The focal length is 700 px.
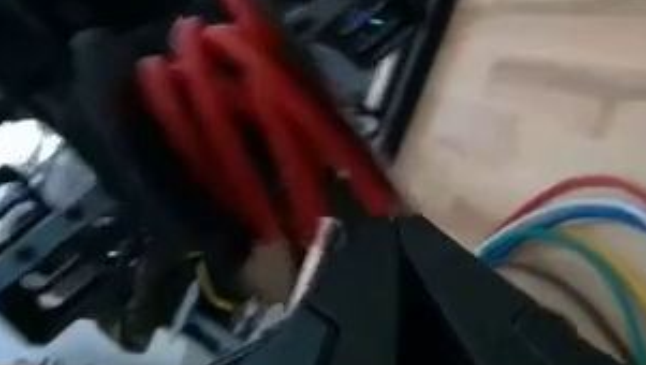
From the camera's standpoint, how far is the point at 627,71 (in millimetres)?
380

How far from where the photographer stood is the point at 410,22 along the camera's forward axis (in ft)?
0.83

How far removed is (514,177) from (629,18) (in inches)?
5.08

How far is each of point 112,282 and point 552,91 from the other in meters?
0.32

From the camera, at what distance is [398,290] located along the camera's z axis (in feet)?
0.26

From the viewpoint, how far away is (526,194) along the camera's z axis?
0.44 m

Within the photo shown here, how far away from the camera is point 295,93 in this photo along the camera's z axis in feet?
0.39

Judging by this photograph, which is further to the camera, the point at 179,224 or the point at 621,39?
the point at 621,39

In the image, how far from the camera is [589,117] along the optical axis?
0.40m

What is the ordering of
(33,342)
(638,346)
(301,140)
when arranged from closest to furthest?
(301,140)
(33,342)
(638,346)

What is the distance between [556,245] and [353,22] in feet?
0.70

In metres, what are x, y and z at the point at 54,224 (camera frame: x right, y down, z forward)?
(-0.087, 0.013, 0.229)

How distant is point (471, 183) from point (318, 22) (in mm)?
317

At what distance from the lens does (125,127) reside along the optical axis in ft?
0.42

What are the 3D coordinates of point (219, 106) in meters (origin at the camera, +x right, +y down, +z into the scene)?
(-0.018, -0.014, 0.125)

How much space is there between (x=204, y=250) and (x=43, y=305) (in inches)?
5.07

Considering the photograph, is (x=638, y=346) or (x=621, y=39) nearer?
(x=638, y=346)

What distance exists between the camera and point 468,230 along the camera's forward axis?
19.99 inches

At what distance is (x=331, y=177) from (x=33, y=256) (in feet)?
0.47

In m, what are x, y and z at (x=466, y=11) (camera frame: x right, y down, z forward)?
(0.138, -0.164, 0.651)

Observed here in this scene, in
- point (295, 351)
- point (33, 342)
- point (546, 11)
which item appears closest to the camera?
point (295, 351)

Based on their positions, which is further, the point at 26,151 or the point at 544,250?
the point at 544,250

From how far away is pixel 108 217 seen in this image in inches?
9.20
